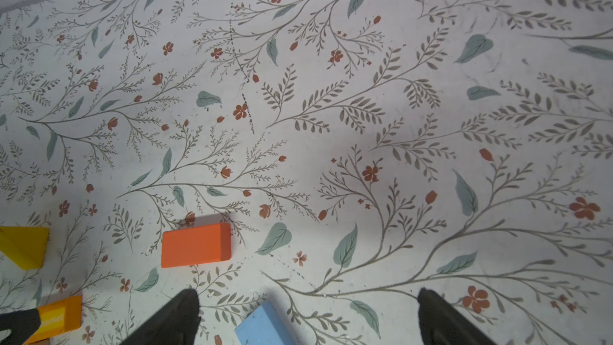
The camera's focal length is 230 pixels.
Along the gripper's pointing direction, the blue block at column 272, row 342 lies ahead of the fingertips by 36 mm.
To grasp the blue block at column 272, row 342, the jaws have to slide left.
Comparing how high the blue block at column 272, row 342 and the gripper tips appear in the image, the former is lower.
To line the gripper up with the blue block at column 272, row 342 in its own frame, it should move 25 mm left and 91 mm down.
